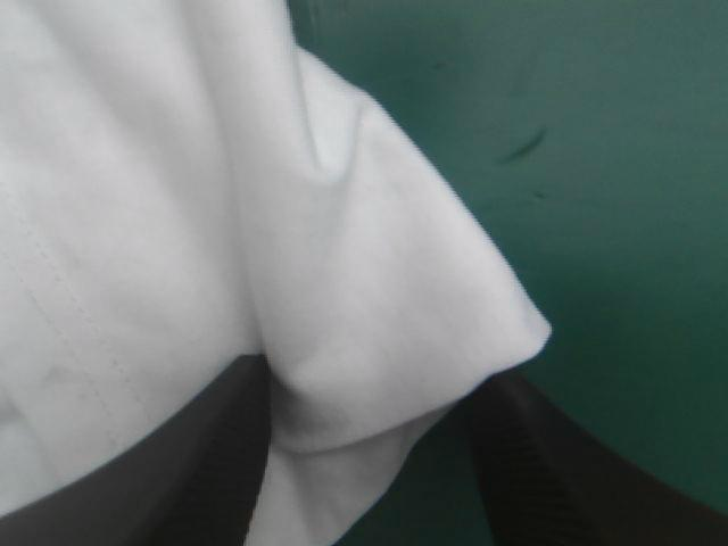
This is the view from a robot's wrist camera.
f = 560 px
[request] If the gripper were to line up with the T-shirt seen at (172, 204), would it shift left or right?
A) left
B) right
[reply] A
